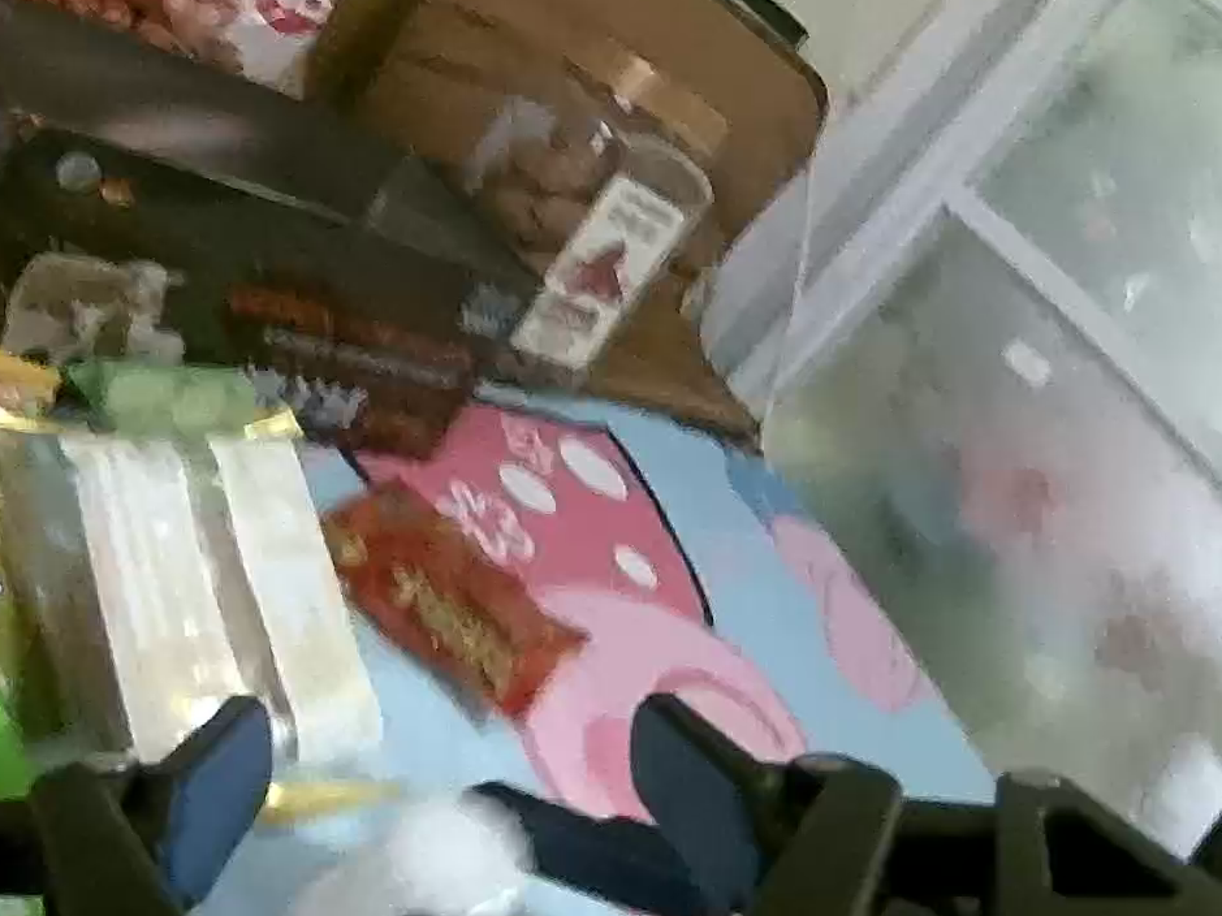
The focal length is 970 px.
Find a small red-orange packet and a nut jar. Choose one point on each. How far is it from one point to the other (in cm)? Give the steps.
Small red-orange packet: at (409, 567), depth ≈ 30.5 cm
Nut jar: at (588, 173), depth ≈ 42.2 cm
Difference across the image ≈ 18.4 cm
Depth difference = 42.2 - 30.5 = 11.7 cm
Distance = sqrt(difference across the image^2 + depth difference^2) = sqrt(18.4^2 + 11.7^2) = 21.8 cm
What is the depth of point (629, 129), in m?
0.415
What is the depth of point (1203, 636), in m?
0.506
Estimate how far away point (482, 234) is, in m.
0.356
